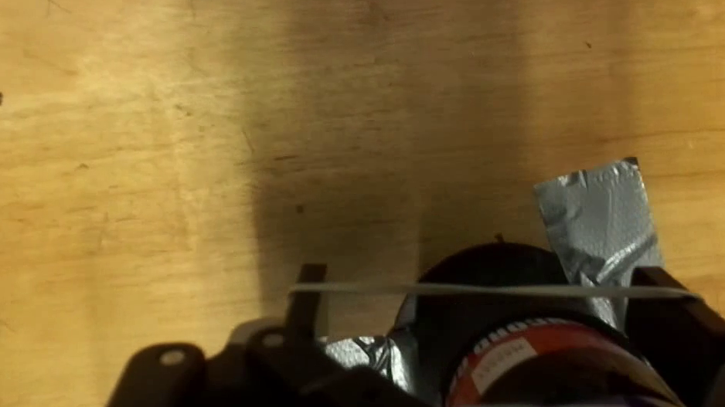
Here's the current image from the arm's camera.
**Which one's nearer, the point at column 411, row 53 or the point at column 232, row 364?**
The point at column 232, row 364.

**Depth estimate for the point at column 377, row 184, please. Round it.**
10 in.

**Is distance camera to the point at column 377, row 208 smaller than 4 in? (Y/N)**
N.

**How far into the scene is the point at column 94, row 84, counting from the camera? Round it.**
10 in.

